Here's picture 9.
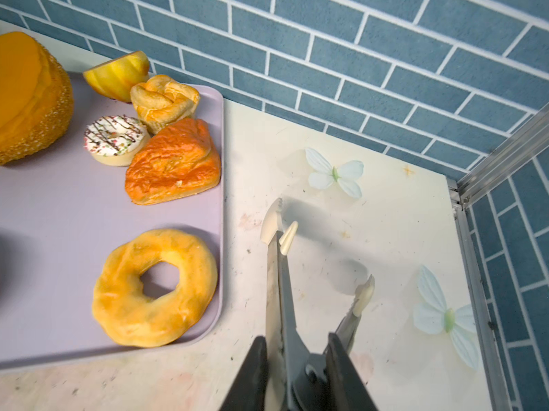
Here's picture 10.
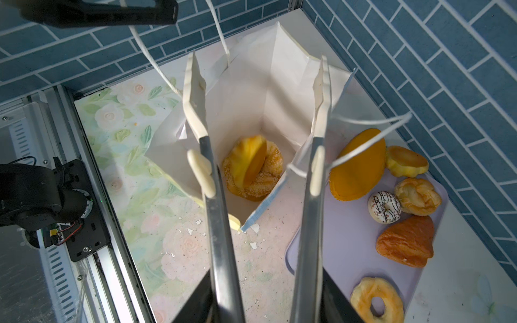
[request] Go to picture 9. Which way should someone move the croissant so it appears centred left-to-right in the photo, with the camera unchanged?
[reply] right
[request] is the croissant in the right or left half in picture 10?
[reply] right
